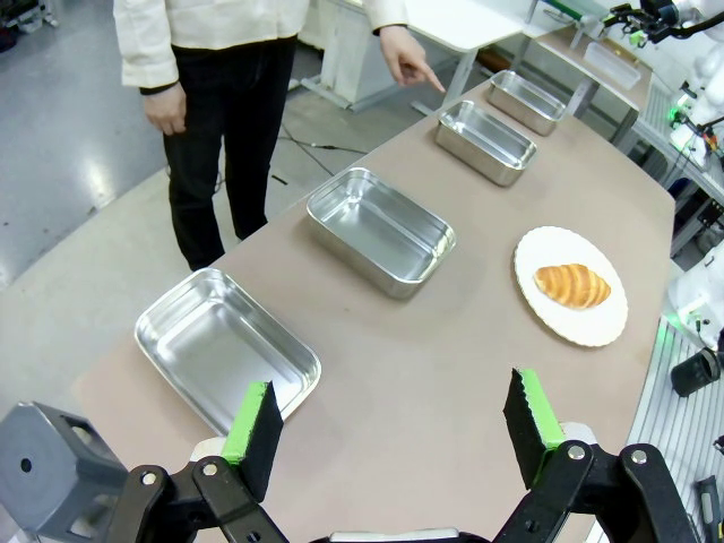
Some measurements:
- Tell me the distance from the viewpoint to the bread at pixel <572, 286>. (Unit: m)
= 0.569
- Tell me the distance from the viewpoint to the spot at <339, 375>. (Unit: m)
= 0.463
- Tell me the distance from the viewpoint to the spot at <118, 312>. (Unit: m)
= 1.350
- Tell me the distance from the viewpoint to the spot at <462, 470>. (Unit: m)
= 0.424
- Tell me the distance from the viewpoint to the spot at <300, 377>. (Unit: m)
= 0.441
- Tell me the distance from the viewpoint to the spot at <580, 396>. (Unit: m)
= 0.504
